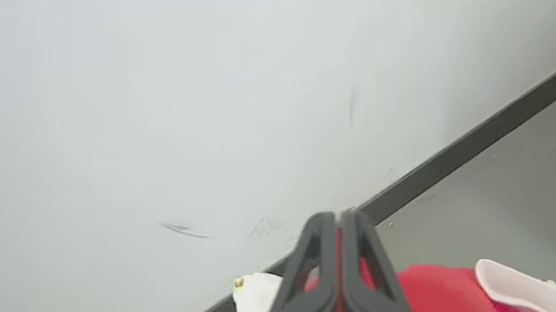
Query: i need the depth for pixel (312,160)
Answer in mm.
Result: 663 millimeters
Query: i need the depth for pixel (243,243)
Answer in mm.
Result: 676 millimeters
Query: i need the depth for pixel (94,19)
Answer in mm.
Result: 522 millimeters
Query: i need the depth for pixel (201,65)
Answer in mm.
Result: 570 millimeters
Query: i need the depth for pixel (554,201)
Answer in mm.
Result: 615 millimeters
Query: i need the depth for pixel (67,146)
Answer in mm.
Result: 558 millimeters
